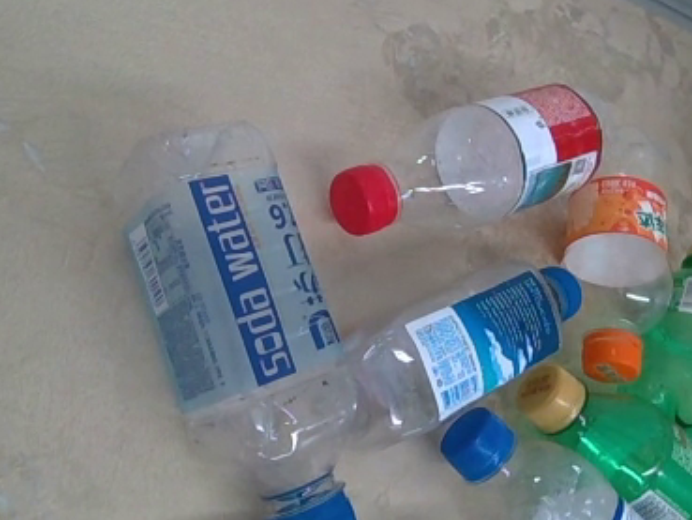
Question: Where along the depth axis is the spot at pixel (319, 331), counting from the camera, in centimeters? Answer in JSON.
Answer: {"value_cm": 26.5}

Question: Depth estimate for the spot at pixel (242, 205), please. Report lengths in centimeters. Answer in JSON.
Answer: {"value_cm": 26.3}

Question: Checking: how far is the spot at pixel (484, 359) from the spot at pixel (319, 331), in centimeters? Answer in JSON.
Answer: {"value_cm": 8.0}

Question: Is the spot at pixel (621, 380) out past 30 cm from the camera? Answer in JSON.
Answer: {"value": true}

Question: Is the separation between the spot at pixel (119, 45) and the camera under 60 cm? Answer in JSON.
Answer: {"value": true}

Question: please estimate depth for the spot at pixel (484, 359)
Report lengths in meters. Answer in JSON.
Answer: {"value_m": 0.305}

